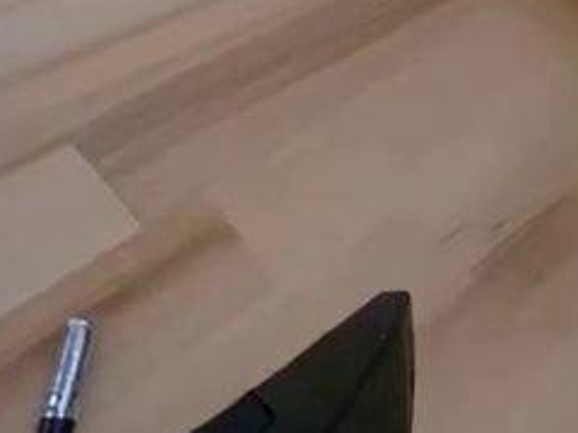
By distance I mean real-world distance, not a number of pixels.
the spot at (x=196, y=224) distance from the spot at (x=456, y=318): 10.6 centimetres.
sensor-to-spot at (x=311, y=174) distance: 32.0 centimetres.
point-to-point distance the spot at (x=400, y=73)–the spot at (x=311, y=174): 6.9 centimetres.
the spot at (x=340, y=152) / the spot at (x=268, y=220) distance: 4.4 centimetres.
